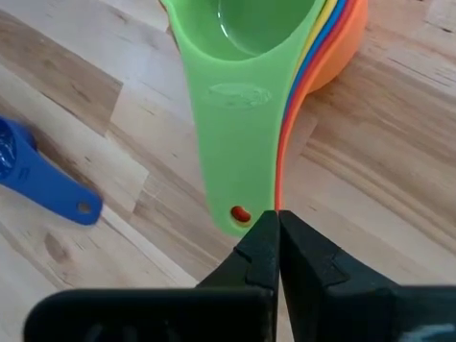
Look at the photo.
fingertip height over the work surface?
6.7 cm
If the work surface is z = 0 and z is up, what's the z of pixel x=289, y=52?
6.5 cm
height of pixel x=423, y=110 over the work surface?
0.0 cm
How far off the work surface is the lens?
17.0 cm
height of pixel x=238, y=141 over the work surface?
6.2 cm
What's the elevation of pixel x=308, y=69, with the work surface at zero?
5.9 cm
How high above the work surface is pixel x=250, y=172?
5.9 cm
